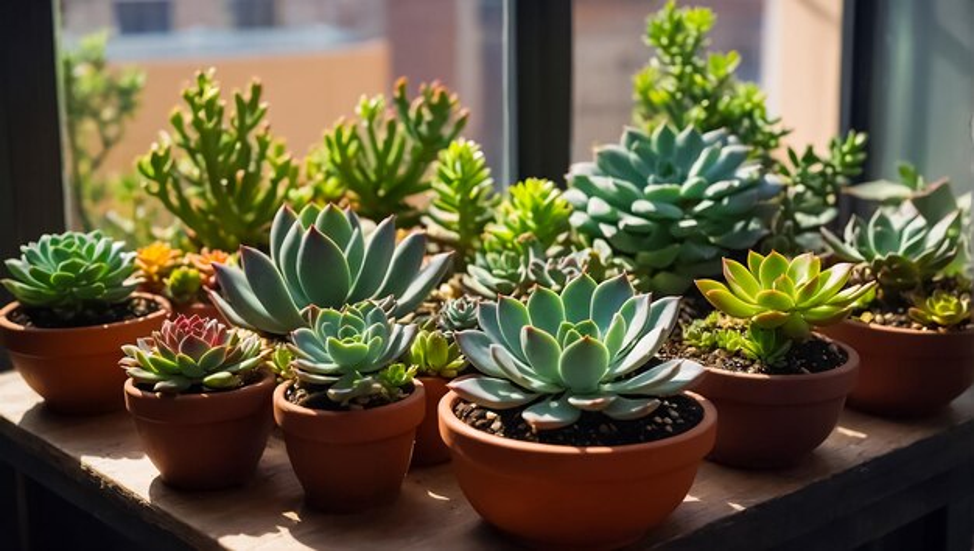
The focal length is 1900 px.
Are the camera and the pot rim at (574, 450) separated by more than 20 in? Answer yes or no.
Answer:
yes
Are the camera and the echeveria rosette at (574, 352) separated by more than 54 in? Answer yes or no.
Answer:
no
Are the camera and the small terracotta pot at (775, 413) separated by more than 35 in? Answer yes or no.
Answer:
yes
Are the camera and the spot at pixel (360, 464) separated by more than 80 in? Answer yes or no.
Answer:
no
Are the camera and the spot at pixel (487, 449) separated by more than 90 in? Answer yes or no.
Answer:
no
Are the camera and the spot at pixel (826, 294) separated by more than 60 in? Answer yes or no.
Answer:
no
